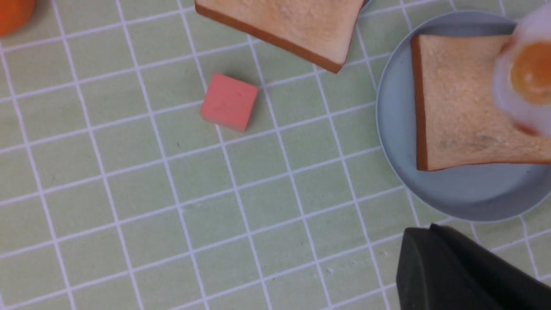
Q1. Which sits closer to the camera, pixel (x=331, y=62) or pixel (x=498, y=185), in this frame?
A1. Looks like pixel (x=331, y=62).

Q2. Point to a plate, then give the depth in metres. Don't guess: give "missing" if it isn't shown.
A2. (x=456, y=197), 0.35 m

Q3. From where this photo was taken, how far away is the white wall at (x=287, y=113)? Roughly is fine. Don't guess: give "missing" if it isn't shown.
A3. missing

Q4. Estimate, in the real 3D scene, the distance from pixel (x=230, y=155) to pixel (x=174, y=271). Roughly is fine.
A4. My estimate is 0.10 m.

